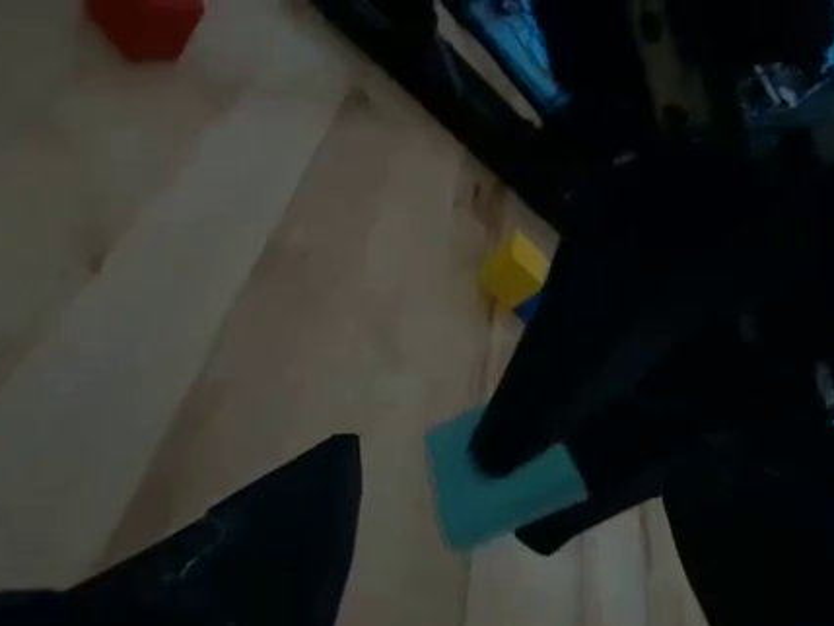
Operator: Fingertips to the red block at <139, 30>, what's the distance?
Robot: about 27.9 cm
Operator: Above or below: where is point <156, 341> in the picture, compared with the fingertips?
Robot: above
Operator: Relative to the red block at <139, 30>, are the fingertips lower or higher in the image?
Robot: lower
